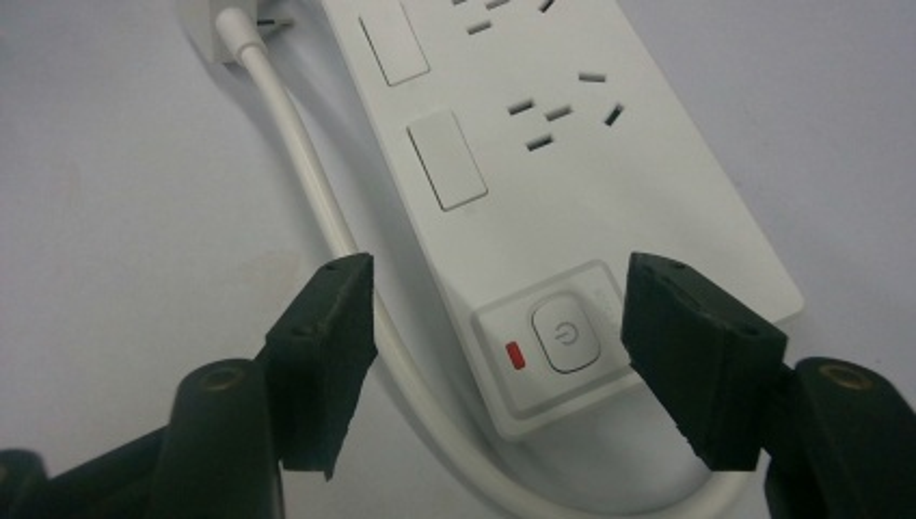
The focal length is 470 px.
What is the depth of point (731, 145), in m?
0.155
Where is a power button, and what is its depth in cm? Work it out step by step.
Position in the image: (560, 323)
Opposite edges: (550, 300), (580, 367)
Size in pixels = sqrt((580 - 550)**2 + (367 - 300)**2) = 73 px
True size ~ 1.8 cm
Distance = focal length * true size / size in pixels = 470 * 1.8 / 73 = 11.6 cm
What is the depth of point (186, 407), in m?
0.061
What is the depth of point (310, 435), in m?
0.069
